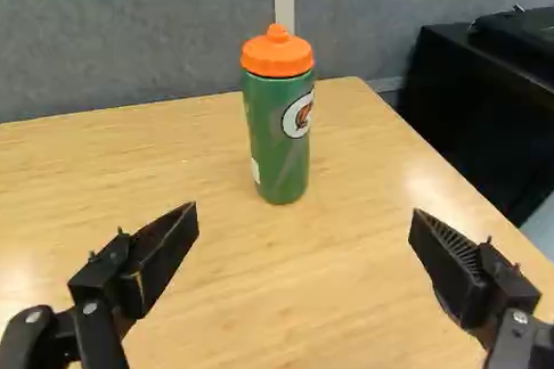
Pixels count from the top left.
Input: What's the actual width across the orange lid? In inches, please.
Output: ~2.5 inches.
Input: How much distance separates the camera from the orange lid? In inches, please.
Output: ~9.7 inches.
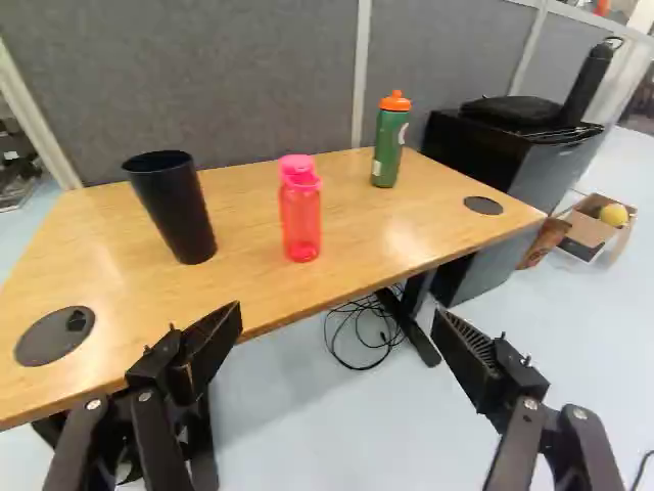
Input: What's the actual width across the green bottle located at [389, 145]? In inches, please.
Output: ~2.8 inches.
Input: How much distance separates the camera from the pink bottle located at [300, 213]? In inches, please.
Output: ~14.5 inches.
